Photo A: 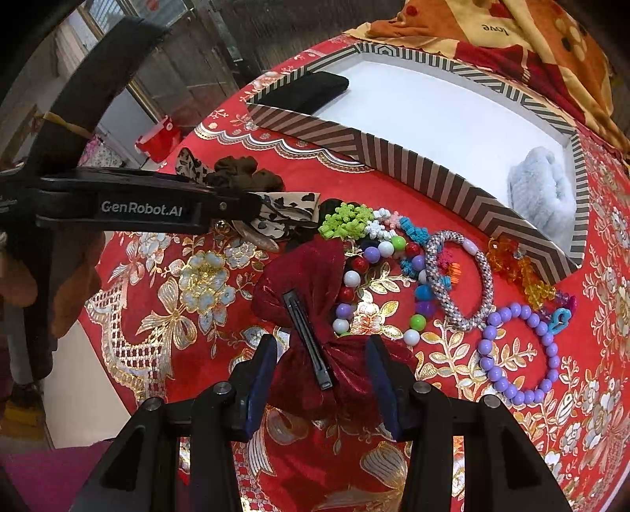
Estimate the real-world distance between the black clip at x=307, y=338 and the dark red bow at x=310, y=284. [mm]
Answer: 29 mm
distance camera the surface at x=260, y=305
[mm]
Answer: 142 mm
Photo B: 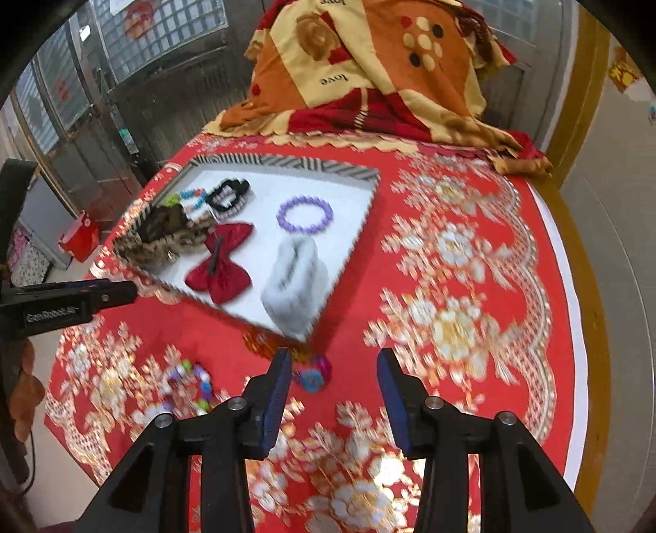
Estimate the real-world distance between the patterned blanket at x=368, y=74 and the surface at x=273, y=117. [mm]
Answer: 217 mm
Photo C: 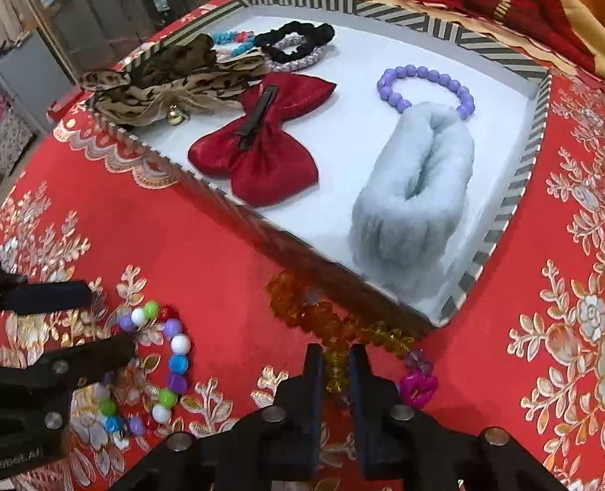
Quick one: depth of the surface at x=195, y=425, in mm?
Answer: 119 mm
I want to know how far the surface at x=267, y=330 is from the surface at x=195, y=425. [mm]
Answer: 59 mm
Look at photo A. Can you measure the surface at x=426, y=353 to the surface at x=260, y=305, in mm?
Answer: 102 mm
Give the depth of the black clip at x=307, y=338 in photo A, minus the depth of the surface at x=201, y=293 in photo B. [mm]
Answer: -134 mm
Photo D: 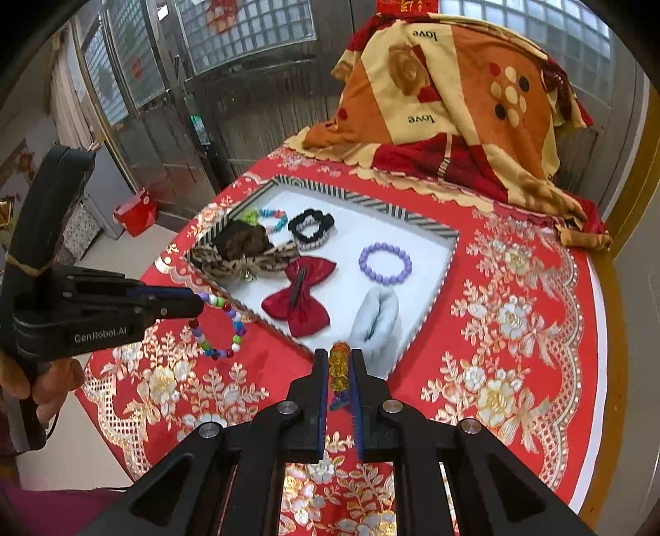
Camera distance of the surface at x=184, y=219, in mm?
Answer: 1828 mm
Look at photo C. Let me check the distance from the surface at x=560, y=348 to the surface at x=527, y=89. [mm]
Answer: 198 mm
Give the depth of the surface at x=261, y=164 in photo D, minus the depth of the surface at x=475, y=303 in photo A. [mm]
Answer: 385 mm
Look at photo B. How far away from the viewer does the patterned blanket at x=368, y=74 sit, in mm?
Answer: 365 mm
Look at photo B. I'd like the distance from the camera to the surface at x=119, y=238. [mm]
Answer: 226 mm
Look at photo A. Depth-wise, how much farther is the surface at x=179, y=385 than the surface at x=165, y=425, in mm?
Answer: 94 mm
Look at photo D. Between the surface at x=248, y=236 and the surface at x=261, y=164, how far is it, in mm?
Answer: 295 mm
